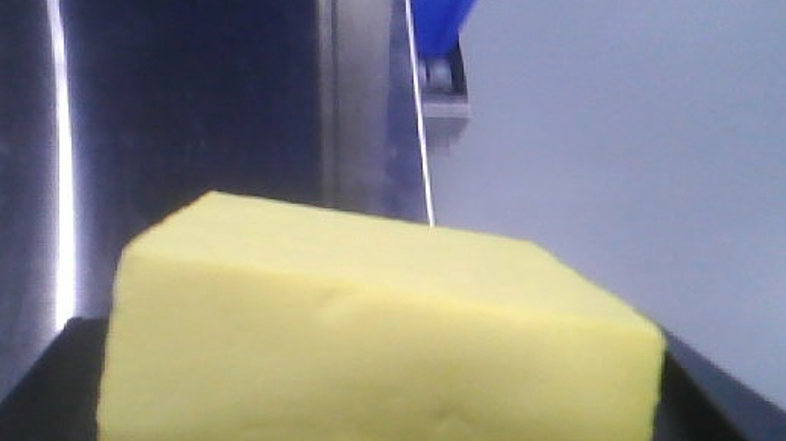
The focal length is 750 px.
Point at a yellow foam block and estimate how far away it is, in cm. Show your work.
Location: (368, 353)
Endpoints: (104, 373), (660, 373)
Size in pixels = 660 - 104 = 556 px
Physical size ≈ 5.7 cm
Distance = focal length · physical size / size in pixels = 750 · 5.7 / 556 = 7.7 cm
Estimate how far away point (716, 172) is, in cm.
128.6
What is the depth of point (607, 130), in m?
1.294
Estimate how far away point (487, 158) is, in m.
1.242
